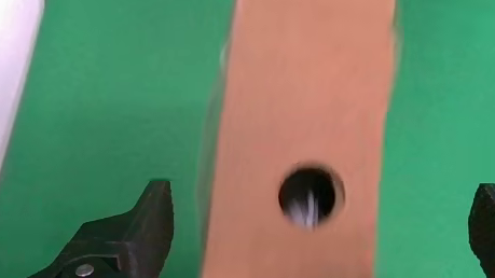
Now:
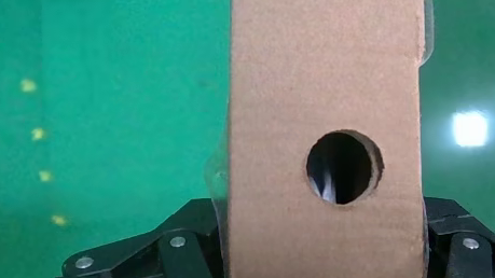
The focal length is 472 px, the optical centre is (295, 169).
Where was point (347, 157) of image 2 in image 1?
moved
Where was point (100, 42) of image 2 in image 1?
[406, 89]
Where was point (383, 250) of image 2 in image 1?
moved
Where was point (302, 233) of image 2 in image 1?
moved
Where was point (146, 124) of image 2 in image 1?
[442, 213]
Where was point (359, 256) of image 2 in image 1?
moved
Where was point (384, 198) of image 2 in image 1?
moved
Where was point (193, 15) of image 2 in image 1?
out of view
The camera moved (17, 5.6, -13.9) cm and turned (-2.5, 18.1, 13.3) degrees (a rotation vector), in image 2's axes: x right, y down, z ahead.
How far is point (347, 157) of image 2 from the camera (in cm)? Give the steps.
Match in image 1: it moved, so can't triangulate
Estimated depth: about 12.4 cm
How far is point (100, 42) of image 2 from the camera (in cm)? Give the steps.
Match in image 1: (406, 89)
Lens distortion: small
Corrected for the turn = (406, 89) rotated by (2.5, -18.1, -13.3) degrees = (233, 63)
Shift in x = 233 - 100 = 133 px
Pixels from centre = 233 - 295 = -62 px
Depth = (focal length * move right - pixels from centre * move ahead) / shift = (472 * 17 - (-62) * (-13.9)) / 133 = (8024 - 861.8) / 133 = 7162.2 / 133 = 53.9 cm
